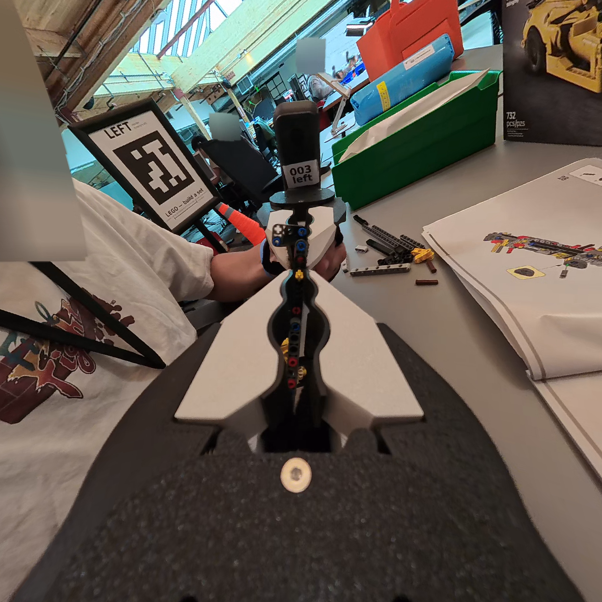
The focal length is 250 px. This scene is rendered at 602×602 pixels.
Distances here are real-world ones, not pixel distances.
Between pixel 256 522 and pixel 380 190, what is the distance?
0.56 metres

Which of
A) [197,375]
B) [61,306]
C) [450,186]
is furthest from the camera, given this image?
[450,186]

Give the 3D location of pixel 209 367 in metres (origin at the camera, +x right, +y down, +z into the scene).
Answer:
(-0.028, 0.020, 0.077)

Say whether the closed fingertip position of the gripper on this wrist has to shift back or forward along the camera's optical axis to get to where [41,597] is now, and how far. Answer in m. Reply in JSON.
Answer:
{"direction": "back", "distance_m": 0.113}

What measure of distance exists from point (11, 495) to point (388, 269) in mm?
416

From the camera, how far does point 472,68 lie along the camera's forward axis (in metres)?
0.84

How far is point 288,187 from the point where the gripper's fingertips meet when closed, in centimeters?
19.7

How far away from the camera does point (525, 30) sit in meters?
0.33

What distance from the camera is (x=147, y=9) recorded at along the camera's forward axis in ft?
11.81

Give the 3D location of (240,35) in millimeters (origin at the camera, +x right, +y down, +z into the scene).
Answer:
(-1194, -5256, 4996)

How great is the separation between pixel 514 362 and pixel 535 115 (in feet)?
1.30

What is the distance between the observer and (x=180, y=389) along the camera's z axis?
71 millimetres

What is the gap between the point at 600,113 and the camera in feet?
0.97

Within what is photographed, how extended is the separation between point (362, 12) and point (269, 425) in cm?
691.5

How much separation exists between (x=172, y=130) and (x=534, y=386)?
96.4 centimetres

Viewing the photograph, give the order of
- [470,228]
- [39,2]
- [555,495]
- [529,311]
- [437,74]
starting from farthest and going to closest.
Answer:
1. [39,2]
2. [437,74]
3. [470,228]
4. [529,311]
5. [555,495]

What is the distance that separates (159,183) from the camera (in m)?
0.71

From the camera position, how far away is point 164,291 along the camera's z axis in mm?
395

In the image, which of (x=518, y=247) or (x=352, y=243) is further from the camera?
(x=352, y=243)

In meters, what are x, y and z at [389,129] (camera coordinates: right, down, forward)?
(0.155, -0.302, 0.444)

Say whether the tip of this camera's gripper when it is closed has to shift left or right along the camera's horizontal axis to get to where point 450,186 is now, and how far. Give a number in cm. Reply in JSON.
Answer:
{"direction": "right", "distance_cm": 25.1}

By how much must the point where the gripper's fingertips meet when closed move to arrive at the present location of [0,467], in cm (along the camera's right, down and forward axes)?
(-22.8, 14.2, 4.0)

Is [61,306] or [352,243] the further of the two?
[352,243]

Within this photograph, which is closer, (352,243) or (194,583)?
(194,583)

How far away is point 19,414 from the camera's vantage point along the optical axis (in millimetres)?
211

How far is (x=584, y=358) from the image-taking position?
165 millimetres

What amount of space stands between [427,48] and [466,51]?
0.935 ft
